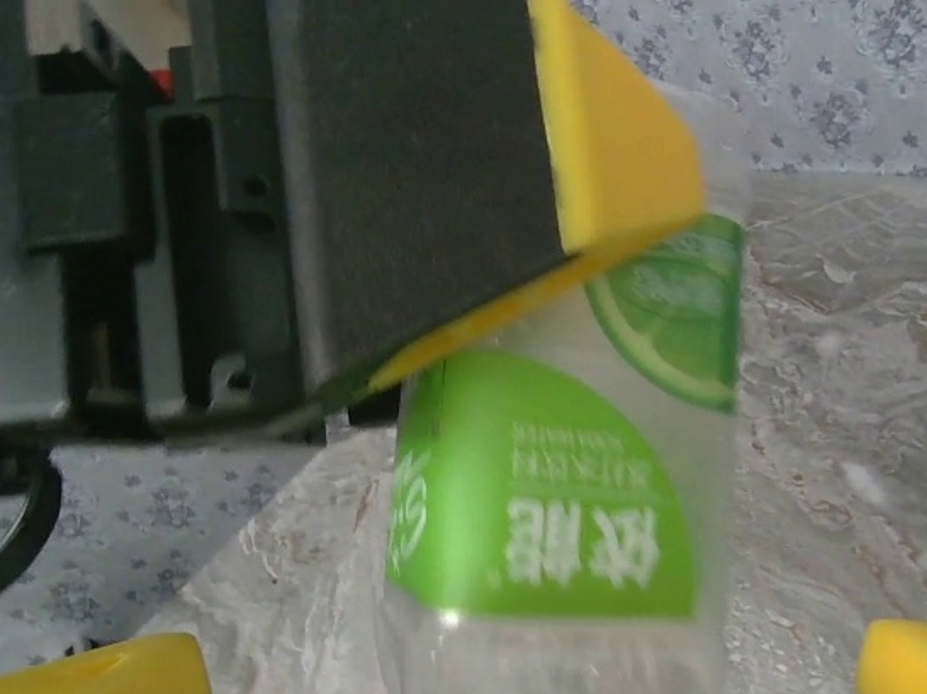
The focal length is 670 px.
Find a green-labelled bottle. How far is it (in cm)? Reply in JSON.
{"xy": [557, 560], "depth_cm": 10.2}
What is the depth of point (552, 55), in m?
0.082
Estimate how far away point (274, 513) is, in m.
0.601
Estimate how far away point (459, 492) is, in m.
0.102
